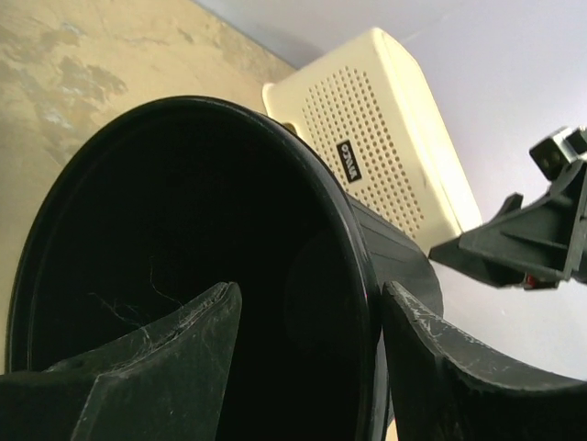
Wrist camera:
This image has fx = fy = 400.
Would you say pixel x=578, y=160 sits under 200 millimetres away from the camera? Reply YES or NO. NO.
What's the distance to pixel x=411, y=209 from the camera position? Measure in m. 0.528 metres.
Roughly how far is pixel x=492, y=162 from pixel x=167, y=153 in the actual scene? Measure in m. 0.644 metres.
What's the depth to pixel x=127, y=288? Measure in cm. 23.8 centimetres.
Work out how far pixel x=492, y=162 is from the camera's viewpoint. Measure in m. 0.688 metres.
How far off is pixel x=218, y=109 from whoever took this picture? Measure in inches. 6.9 inches.
